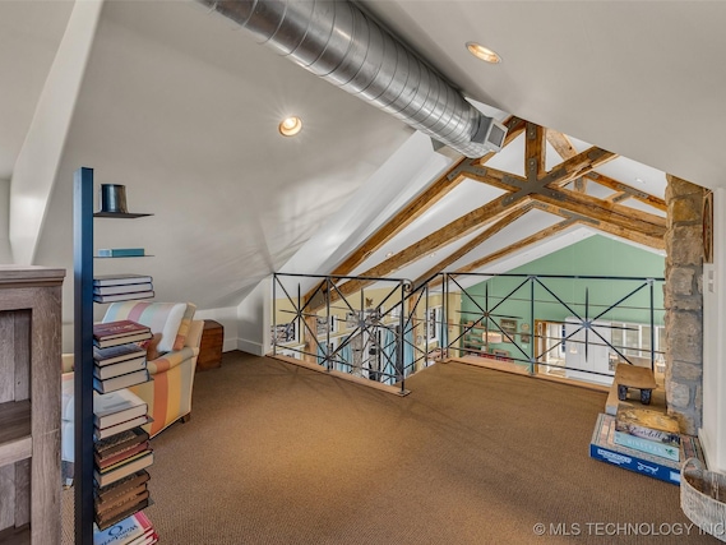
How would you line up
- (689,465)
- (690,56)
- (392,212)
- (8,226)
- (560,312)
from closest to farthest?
(690,56) → (689,465) → (8,226) → (392,212) → (560,312)

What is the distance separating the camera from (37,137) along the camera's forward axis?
230 centimetres

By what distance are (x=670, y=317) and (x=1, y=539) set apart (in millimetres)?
3417

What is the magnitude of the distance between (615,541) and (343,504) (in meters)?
1.25

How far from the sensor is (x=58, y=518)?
98cm

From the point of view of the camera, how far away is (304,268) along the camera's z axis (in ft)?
16.7

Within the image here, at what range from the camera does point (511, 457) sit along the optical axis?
2.39 metres

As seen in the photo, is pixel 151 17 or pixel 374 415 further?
pixel 374 415

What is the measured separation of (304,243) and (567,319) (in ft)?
25.3

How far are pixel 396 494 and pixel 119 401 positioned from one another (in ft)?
4.65

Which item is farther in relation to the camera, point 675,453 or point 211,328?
point 211,328

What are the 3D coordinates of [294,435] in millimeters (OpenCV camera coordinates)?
(-482, 1137, 2655)

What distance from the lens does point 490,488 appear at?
2.09 metres

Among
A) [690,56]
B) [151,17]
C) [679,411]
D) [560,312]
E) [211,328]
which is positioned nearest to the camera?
[690,56]

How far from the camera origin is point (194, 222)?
297 centimetres

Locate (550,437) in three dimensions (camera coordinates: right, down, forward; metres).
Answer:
(1.29, 1.13, 2.64)

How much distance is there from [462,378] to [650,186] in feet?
10.9

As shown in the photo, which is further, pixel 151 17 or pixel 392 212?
pixel 392 212

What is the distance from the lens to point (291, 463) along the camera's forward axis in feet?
7.55

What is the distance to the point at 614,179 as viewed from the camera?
5.16 meters

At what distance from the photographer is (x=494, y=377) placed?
3.86 metres

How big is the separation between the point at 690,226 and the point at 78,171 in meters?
3.30

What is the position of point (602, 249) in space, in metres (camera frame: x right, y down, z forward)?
(5.68, -0.55, 9.12)
